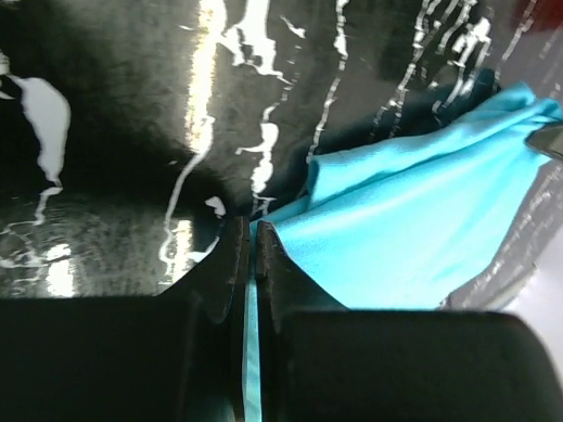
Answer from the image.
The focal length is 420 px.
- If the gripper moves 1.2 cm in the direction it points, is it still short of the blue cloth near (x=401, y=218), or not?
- Yes
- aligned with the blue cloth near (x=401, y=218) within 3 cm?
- No
